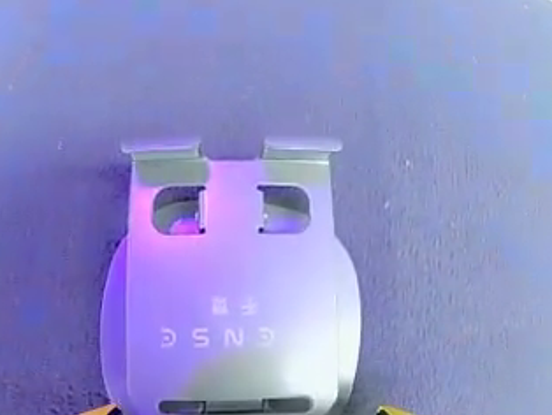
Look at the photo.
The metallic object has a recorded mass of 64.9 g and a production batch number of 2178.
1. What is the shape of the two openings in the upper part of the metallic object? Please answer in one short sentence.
The two openings are roughly rectangular, with rounded outer corners.
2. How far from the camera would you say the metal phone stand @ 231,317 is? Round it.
4in
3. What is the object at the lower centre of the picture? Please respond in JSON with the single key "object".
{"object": "metal stand"}
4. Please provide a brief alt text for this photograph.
Metallic stand on a bluish-purple surface
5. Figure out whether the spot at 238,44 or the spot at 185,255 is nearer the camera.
the spot at 185,255
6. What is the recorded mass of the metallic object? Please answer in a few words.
64.9 g
